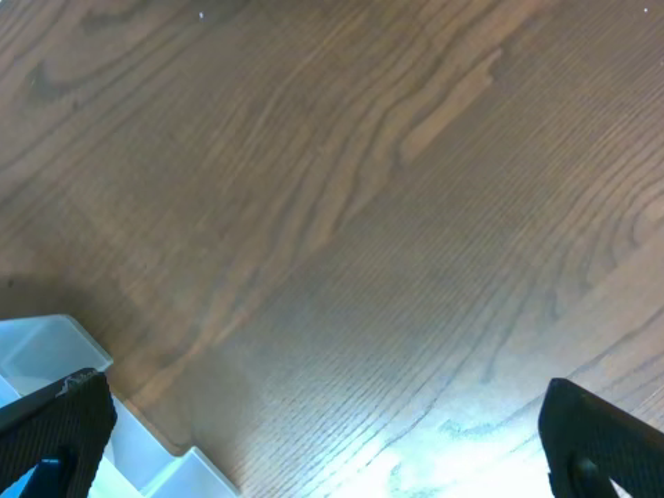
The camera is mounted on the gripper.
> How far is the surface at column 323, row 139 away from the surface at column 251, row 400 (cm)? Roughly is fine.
23 centimeters
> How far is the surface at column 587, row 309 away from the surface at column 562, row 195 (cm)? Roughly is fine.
10 centimeters
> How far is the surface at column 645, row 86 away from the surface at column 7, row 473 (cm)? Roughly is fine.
46 centimeters
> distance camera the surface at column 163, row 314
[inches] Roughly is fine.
15 inches
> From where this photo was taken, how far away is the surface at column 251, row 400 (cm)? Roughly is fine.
39 centimeters
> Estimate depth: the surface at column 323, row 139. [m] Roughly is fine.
0.38 meters
